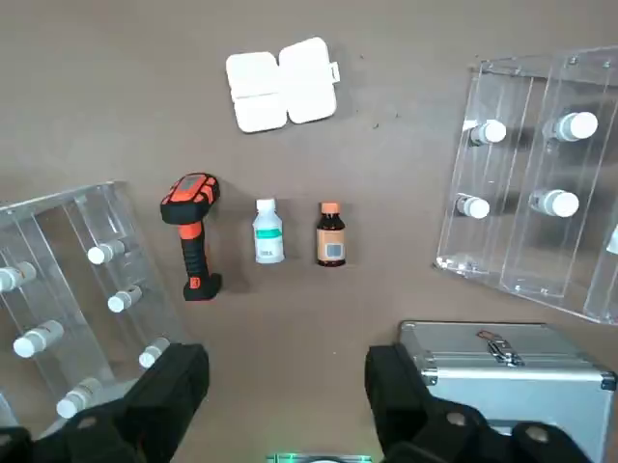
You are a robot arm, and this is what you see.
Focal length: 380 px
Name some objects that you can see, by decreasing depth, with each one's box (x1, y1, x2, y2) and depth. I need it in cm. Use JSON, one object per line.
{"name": "clear acrylic rack", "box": [0, 182, 188, 433], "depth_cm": 66.5}
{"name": "white plastic bottle", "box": [138, 338, 170, 368], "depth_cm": 62.4}
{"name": "white plastic bottle", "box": [107, 285, 143, 313], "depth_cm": 59.9}
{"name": "white plastic bottle", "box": [87, 240, 126, 265], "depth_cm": 58.7}
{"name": "clear vial white cap", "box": [256, 199, 276, 211], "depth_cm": 57.8}
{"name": "clear acrylic rack", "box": [435, 46, 618, 324], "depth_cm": 57.7}
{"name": "white plastic bottle", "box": [253, 199, 285, 264], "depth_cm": 57.4}
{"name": "brown medicine bottle", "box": [317, 203, 346, 267], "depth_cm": 57.1}
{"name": "white plastic bottle", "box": [56, 378, 102, 419], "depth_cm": 57.0}
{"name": "clear vial white cap", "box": [56, 393, 86, 420], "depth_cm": 55.1}
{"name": "white plastic bottle", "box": [457, 194, 491, 220], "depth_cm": 53.0}
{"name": "clear vial white cap", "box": [464, 198, 491, 219], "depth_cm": 53.0}
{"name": "white plastic bottle", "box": [14, 320, 64, 358], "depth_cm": 52.5}
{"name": "red black cordless screwdriver", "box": [160, 173, 222, 301], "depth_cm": 52.2}
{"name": "clear vial white cap", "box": [14, 334, 45, 358], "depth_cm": 51.9}
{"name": "white plastic bottle", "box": [0, 261, 37, 292], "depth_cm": 51.8}
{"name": "white plastic bottle", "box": [470, 120, 507, 146], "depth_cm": 50.7}
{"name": "white plastic bottle", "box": [530, 189, 579, 218], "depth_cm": 45.2}
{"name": "clear vial white cap", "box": [545, 190, 579, 218], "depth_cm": 45.1}
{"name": "clear vial white cap", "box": [555, 112, 599, 141], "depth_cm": 43.5}

